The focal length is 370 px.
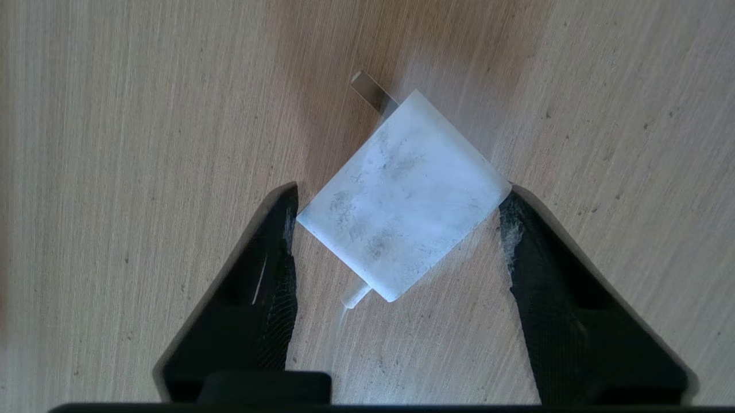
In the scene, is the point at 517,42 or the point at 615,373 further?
the point at 517,42

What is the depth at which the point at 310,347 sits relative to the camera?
0.187m

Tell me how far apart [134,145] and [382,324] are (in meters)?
0.136

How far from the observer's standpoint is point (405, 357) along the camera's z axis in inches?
7.24

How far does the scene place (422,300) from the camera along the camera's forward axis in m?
0.179

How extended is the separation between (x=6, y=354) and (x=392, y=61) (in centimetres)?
22.8

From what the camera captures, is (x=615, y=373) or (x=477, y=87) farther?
(x=477, y=87)

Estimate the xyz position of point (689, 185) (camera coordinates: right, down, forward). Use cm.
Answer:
(13.7, -1.1, 15.8)

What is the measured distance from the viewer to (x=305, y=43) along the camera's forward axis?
148 mm

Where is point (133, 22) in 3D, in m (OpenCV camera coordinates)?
(-0.094, -0.076, 0.147)

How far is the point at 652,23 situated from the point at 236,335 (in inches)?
7.39

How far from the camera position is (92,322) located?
0.578ft

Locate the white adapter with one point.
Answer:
[402, 195]

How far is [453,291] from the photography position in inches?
6.94

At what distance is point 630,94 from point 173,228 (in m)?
0.205

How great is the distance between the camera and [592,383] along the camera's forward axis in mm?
63

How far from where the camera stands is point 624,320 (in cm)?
7.0

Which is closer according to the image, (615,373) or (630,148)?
(615,373)
